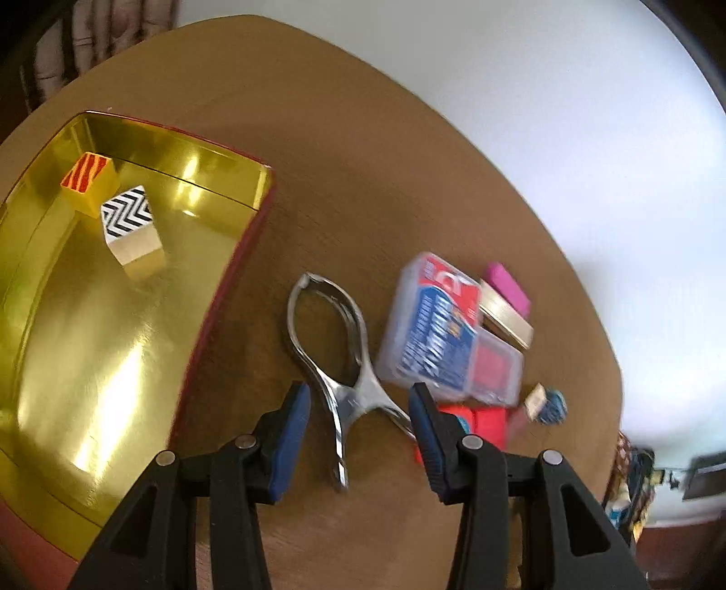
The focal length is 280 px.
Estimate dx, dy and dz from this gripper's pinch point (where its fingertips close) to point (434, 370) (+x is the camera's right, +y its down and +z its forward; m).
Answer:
(0.048, 0.004, 0.040)

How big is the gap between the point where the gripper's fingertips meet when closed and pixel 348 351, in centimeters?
5.1

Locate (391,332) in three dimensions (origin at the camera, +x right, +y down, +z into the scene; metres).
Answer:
(0.022, 0.016, 0.190)

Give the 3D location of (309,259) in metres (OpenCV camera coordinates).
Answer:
(-0.034, -0.034, 0.187)

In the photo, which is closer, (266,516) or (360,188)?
(266,516)

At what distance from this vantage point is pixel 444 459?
0.068m

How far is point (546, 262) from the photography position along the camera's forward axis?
0.339 meters

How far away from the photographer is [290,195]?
0.192 meters

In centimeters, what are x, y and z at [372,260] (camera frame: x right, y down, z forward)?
(1.0, -3.6, 20.8)

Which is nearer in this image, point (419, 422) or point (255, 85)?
point (419, 422)

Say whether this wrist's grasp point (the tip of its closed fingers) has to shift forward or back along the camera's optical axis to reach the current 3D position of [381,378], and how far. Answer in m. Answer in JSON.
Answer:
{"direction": "forward", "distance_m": 0.053}

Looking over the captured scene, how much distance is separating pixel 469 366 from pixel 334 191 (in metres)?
0.168

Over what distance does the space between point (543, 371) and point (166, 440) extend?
0.367 metres

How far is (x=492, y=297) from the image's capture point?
23.2 centimetres

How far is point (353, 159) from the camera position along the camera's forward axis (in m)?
0.227

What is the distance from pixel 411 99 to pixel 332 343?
35.1cm

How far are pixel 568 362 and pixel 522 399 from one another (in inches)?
5.65

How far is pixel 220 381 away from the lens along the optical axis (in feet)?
0.475

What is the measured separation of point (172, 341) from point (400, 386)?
149 millimetres

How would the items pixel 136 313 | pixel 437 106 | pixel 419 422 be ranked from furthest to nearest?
1. pixel 437 106
2. pixel 136 313
3. pixel 419 422

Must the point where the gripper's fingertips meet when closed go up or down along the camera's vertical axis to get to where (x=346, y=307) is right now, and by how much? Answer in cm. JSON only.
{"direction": "up", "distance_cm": 3.5}

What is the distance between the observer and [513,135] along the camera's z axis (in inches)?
11.65

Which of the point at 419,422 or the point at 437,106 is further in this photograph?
the point at 437,106

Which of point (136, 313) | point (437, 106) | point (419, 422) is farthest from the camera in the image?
point (437, 106)

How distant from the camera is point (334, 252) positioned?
0.643 ft

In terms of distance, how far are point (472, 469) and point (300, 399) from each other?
0.064m

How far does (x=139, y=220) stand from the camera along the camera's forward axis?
0.111 m
